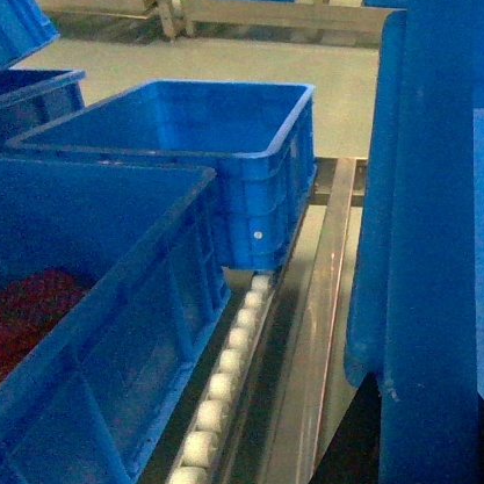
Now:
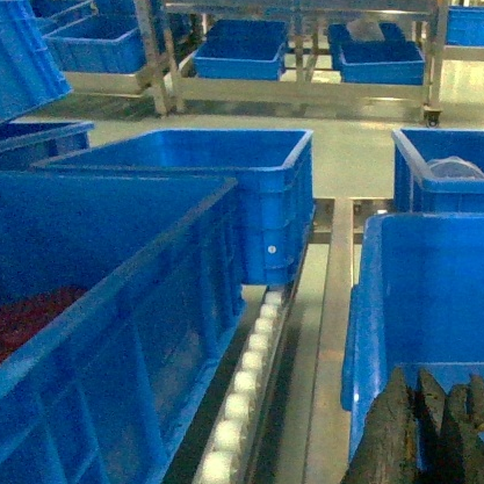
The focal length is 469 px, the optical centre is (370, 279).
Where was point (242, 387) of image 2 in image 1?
[215, 392]
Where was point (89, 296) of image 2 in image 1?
[23, 368]
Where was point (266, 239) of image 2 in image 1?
[252, 225]
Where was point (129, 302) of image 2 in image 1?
[75, 354]
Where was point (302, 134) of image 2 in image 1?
[303, 90]
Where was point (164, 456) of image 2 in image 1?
[127, 479]
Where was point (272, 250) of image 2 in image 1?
[258, 235]
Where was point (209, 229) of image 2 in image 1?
[180, 236]
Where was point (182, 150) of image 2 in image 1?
[178, 103]
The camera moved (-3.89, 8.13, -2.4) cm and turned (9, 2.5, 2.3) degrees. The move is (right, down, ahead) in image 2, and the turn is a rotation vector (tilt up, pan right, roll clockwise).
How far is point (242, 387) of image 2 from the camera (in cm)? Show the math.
Same point in image 1: (215, 392)
Lens distortion: small
With the camera's turn undone = (215, 392) rotated by (-9, -2.5, -2.3) degrees = (189, 483)
Parallax in y = 483 - 387 = 96 px
Pixels from centre = 483 - 279 = 204 px
Depth = (focal length * move down - pixels from centre * move ahead) / parallax = (469 * 8.13 - 204 * (-2.4)) / 96 = (3812.97 - (-489.6)) / 96 = 4302.57 / 96 = 44.8 cm
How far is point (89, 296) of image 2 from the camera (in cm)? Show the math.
Same point in image 1: (23, 368)
Lens distortion: small
With the camera's turn undone = (23, 368) rotated by (-9, -2.5, -2.3) degrees = (-22, 468)
Parallax in y = 468 - 296 = 172 px
Pixels from centre = 468 - 279 = 189 px
Depth = (focal length * move down - pixels from centre * move ahead) / parallax = (469 * 8.13 - 189 * (-2.4)) / 172 = (3812.97 - (-453.6)) / 172 = 4266.57 / 172 = 24.8 cm
